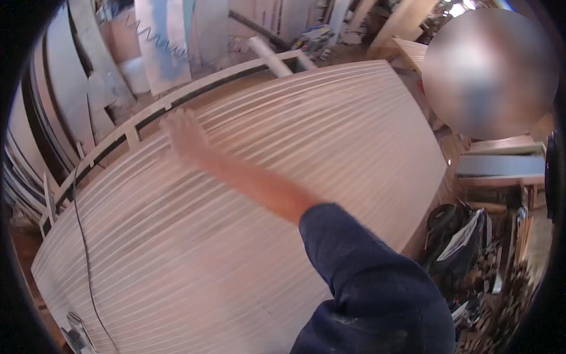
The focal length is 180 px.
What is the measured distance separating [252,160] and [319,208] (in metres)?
0.23

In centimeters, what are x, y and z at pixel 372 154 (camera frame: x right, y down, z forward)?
(29.2, -7.4, 54.4)

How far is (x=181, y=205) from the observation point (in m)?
0.37

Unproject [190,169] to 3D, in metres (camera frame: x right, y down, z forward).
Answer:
(-0.204, -0.016, 0.366)

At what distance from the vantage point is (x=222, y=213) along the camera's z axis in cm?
39.9

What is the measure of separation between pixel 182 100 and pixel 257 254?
1.723ft

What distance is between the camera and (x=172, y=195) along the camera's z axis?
1.175 feet

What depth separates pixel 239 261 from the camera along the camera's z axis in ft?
1.29

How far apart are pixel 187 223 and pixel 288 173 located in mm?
276

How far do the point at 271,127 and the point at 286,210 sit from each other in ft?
0.71

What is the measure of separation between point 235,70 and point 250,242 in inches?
22.15

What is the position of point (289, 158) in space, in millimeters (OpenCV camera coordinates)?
(18, -49, 469)

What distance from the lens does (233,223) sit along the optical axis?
1.326 feet

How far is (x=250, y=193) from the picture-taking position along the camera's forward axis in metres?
0.43

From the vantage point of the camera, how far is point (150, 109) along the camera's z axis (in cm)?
43.2

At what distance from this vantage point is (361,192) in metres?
0.51

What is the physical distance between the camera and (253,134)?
452mm
